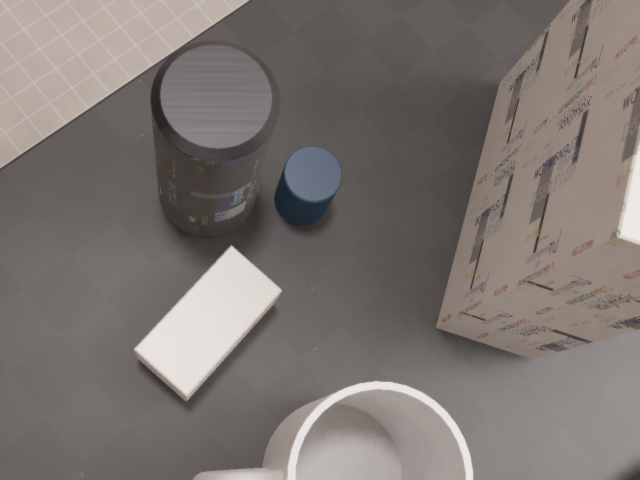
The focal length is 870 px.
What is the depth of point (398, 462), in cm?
45.9
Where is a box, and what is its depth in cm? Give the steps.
Position in the image: (207, 323)
Opposite edges: (159, 376), (256, 268)
Apparent span = √((256 - 159)² + (376 - 268)²) = 145 px
Real span ≈ 7.0 cm
Distance from the camera = focal length × real span / apparent span = 870 × 7.0 / 145 = 42.0 cm
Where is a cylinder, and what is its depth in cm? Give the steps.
Position in the image: (307, 185)
Opposite edges: (282, 173), (332, 198)
Apparent span = √((332 - 282)² + (198 - 173)²) = 56 px
Real span ≈ 2.8 cm
Distance from the camera = focal length × real span / apparent span = 870 × 2.8 / 56 = 43.5 cm
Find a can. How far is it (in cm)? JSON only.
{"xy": [212, 134], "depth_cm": 35.0}
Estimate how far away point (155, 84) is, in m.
0.354
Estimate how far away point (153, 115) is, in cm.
35.2
